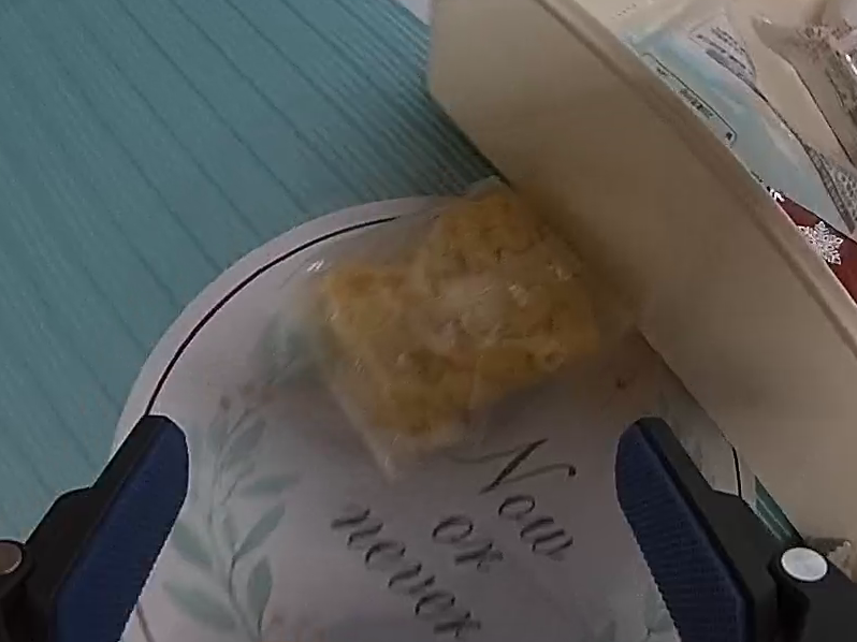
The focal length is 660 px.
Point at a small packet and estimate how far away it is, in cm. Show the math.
Position in the image: (466, 304)
Opposite edges: (331, 389), (564, 243)
Size in pixels = sqrt((564 - 331)**2 + (389 - 243)**2) = 275 px
True size ~ 7.7 cm
Depth = focal length * true size / size in pixels = 660 * 7.7 / 275 = 18.5 cm
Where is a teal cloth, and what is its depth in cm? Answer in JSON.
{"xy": [150, 81], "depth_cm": 22.3}
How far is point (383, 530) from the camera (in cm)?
17.7
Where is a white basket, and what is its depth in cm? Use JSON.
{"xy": [533, 71], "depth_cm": 16.9}
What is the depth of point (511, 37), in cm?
16.7
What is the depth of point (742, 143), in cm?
19.5
